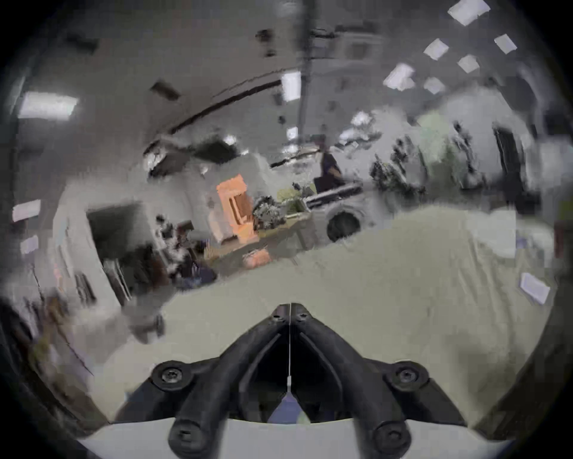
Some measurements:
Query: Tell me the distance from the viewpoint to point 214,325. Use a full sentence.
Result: From the look of it, point 214,325 is 54.8 cm from the camera.
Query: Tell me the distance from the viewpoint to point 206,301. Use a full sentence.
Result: From the look of it, point 206,301 is 74.6 cm from the camera.
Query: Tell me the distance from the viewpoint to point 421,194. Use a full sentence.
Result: From the look of it, point 421,194 is 341.6 cm from the camera.
